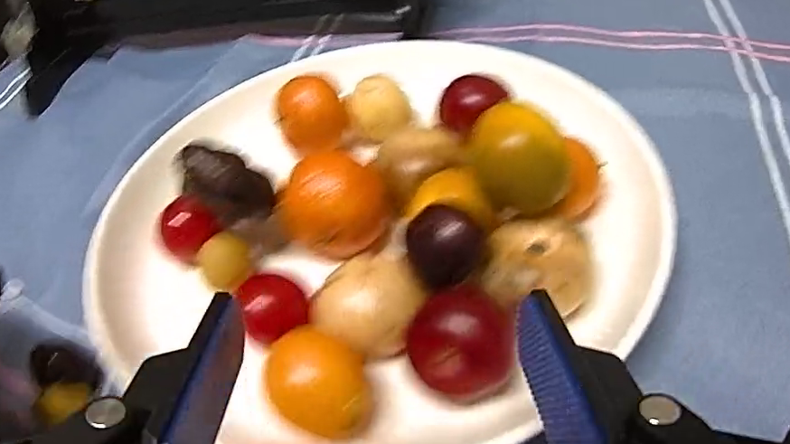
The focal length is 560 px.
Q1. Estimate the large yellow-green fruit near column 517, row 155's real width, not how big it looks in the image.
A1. 1.4 in

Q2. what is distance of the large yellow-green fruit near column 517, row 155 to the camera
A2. 7.6 in

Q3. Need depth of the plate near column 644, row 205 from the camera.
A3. 8.2 in

